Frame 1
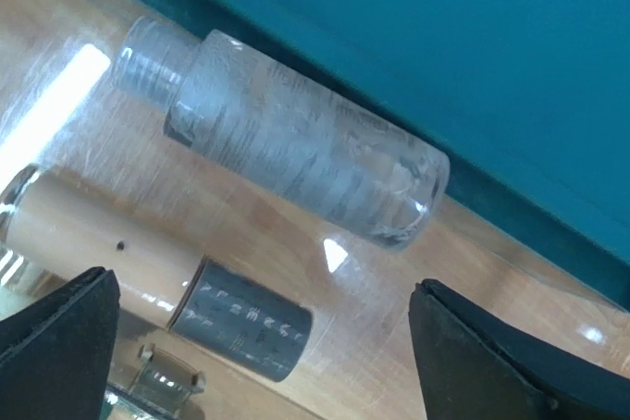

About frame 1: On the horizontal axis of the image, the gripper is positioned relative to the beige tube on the right.
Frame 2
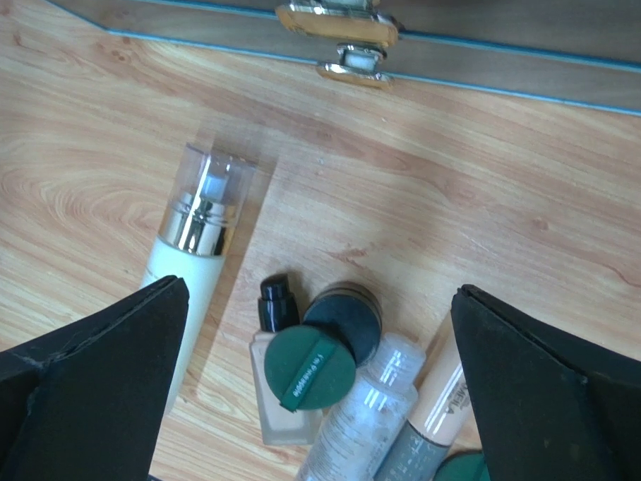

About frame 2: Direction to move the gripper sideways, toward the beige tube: right.
